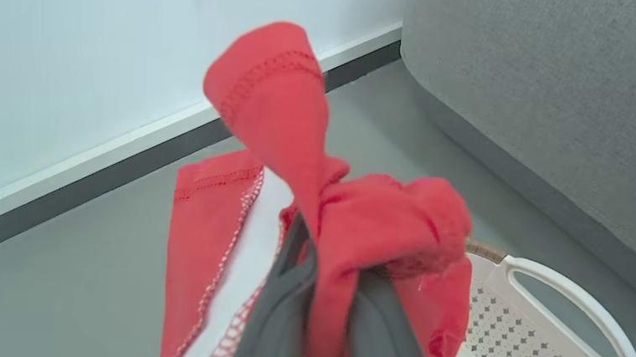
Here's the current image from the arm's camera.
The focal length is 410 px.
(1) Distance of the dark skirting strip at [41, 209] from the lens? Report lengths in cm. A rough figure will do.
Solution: 48cm.
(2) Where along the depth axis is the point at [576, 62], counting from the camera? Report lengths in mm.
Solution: 332mm.
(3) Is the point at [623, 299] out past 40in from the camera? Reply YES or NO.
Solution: NO.
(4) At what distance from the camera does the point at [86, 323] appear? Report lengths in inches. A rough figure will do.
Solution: 16in.
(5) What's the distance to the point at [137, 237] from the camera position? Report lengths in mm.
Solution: 480mm.
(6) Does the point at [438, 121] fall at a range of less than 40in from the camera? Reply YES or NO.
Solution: YES.
